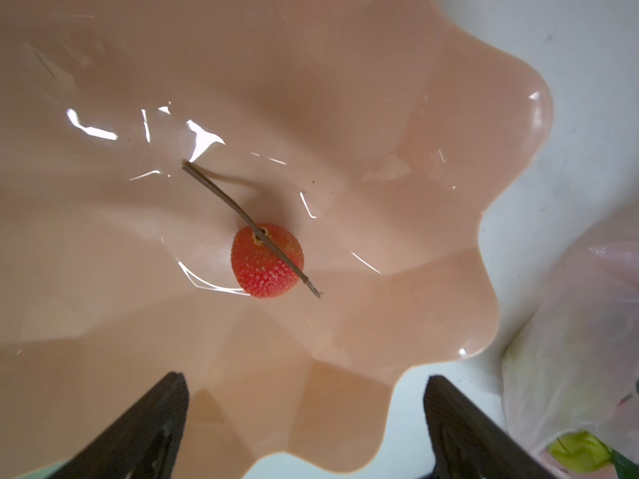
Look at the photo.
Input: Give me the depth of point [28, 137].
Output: 10.8 cm
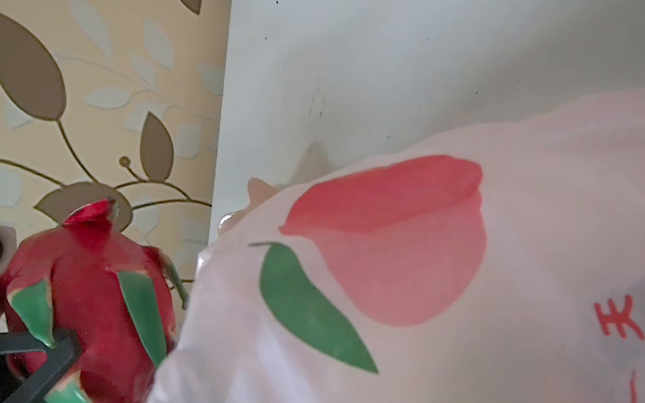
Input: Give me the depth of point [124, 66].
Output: 79.7 cm
